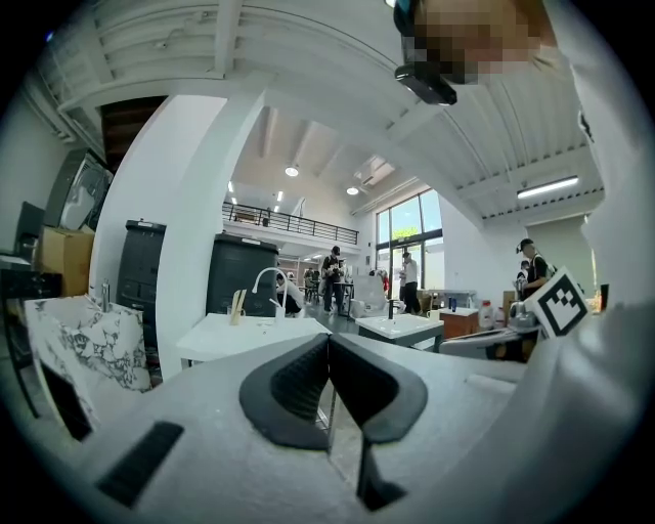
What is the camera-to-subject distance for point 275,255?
1215mm

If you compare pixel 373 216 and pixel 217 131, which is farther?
pixel 373 216

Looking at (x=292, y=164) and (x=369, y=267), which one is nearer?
(x=292, y=164)

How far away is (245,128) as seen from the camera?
838 mm

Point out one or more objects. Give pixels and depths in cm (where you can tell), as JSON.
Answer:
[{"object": "marble-patterned slab", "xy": [83, 339]}, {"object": "white sink table", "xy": [220, 339], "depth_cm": 54.9}, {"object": "curved faucet", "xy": [280, 305]}, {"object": "small cup", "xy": [233, 308], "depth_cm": 76.0}, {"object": "dark cabinet", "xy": [241, 271], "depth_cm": 101.0}]

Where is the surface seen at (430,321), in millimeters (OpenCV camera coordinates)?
(901, 553, 1167)

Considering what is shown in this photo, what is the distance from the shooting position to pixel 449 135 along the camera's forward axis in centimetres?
130.3

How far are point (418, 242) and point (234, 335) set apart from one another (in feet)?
19.13

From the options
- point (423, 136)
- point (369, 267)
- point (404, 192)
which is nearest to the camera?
point (423, 136)

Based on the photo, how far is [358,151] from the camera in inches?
187.78

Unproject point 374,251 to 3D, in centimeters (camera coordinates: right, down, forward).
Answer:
(205.0, -35.6, 672.3)

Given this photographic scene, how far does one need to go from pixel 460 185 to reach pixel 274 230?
5.74 m

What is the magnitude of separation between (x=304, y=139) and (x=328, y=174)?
189.5 centimetres

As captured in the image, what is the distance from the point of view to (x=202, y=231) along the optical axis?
2.227 ft

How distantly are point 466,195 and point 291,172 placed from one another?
5.29 m

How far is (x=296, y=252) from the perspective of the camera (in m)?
6.34

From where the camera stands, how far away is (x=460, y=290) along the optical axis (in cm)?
350.9

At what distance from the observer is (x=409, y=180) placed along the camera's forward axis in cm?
466.4
